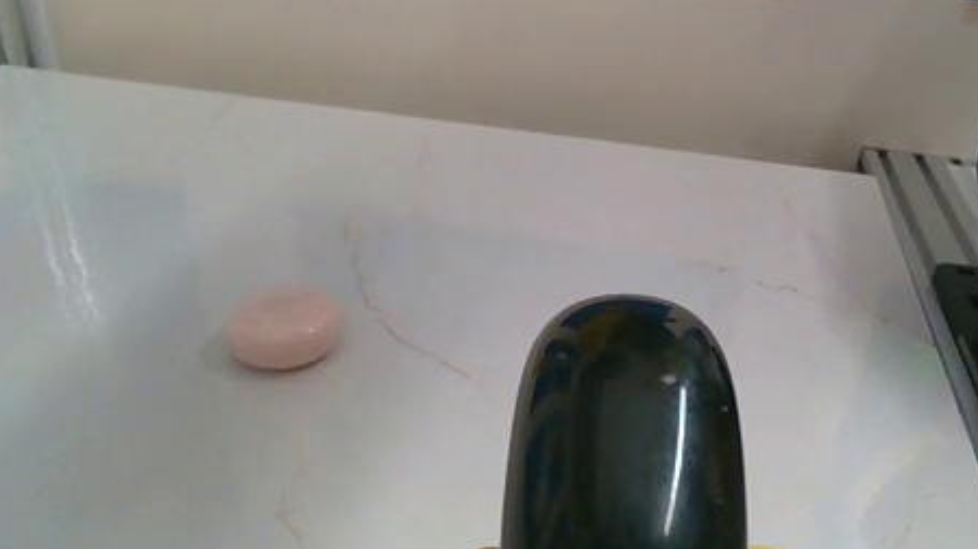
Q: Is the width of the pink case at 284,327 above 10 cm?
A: no
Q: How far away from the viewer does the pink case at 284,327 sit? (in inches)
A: 14.7 in
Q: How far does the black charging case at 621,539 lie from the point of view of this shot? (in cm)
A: 6.1 cm
